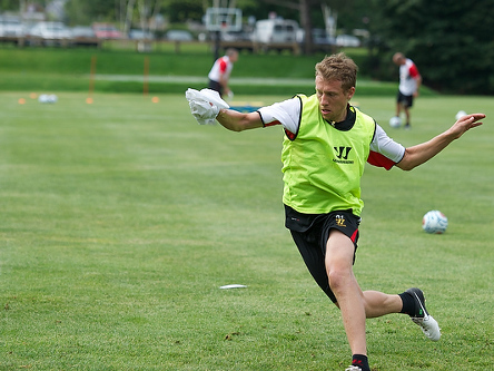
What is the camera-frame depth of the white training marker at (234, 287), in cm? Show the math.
Edge pixels: (219, 287), (246, 285)
Real size across the line of sight ~ 26.3 cm
Apparent size = sqrt((246 - 219)**2 + (287 - 285)**2) = 27 px
Focal length ~ 820 px
Depth = focal length * real size / apparent size = 820 * 26.3 / 27 = 798.7 cm
